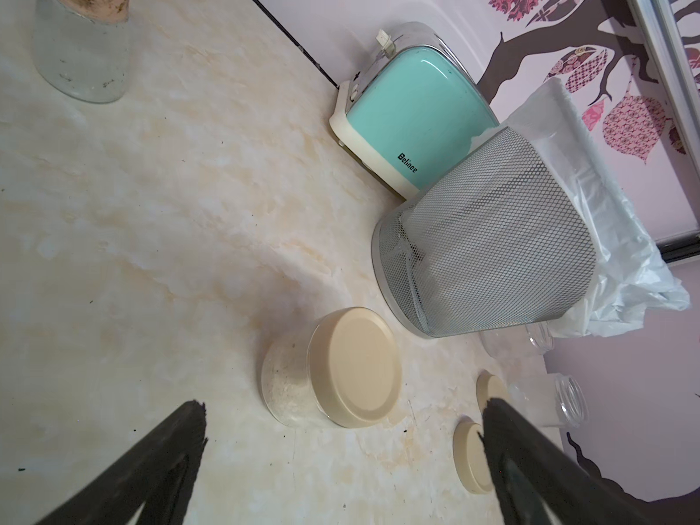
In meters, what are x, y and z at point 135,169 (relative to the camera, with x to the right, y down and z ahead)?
(-0.198, -0.080, 0.260)

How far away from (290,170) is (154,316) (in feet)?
0.775

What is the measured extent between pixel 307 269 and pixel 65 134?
0.248 meters

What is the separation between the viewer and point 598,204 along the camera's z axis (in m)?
0.249

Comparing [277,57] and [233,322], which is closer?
[233,322]

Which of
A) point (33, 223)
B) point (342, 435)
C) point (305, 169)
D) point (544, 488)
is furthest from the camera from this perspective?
point (305, 169)

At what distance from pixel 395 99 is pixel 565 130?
234 mm

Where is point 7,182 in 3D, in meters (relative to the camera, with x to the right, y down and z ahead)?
(-0.247, -0.054, 0.200)

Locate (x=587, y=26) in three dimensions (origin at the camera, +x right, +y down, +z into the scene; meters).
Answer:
(0.391, -0.366, 0.479)

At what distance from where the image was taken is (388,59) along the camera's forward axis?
1.371ft

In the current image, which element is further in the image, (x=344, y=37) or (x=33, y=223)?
(x=344, y=37)

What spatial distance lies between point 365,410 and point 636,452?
82.1cm

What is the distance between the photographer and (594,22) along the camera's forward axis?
47.4 centimetres

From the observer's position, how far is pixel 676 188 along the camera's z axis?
67.3 centimetres

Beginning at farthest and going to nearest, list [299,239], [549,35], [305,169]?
[549,35] > [305,169] > [299,239]

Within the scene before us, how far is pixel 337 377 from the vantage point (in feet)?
0.659

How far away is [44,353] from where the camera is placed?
18.8cm

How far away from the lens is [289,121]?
1.383 feet

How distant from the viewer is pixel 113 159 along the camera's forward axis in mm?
250

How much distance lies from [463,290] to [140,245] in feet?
1.176

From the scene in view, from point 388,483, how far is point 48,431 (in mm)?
309

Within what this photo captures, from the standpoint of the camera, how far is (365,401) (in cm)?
21.2

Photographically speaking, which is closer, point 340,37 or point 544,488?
point 544,488
